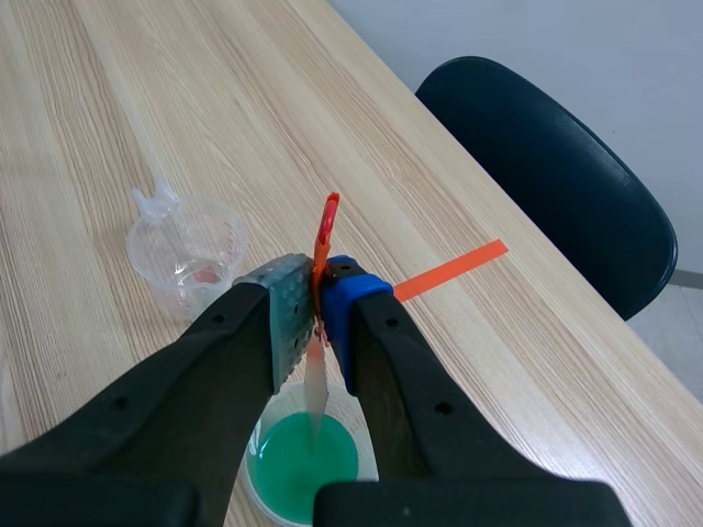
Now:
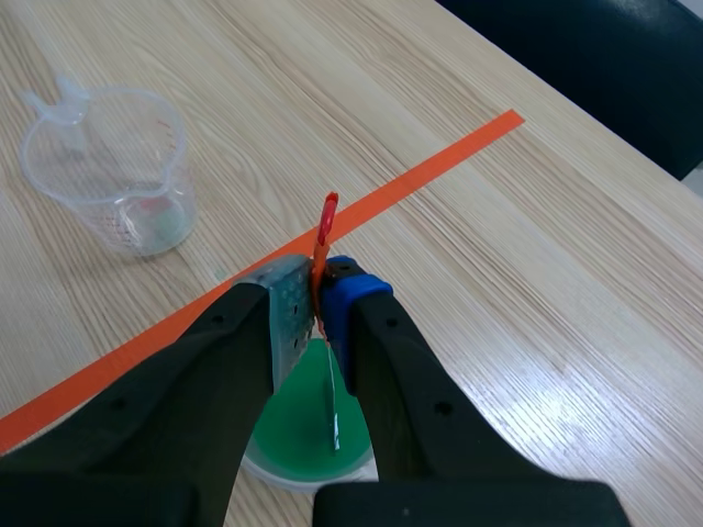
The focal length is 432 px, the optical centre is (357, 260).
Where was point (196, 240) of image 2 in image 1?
hidden
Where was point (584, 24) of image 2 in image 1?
[566, 180]
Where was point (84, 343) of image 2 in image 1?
hidden
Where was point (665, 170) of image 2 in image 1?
[614, 310]
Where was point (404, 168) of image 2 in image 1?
[405, 277]
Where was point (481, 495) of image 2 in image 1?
on the gripper
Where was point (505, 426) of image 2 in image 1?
hidden
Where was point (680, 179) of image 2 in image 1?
[626, 319]
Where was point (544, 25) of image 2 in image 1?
[535, 173]
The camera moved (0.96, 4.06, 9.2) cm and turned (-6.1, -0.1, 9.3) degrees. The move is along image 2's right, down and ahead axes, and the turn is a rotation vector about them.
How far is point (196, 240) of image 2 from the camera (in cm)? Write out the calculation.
Same point in image 1: hidden, so can't triangulate
Estimated depth ≈ 32.7 cm
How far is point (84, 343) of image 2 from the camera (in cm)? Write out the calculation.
Same point in image 1: hidden, so can't triangulate
Estimated depth ≈ 28.5 cm
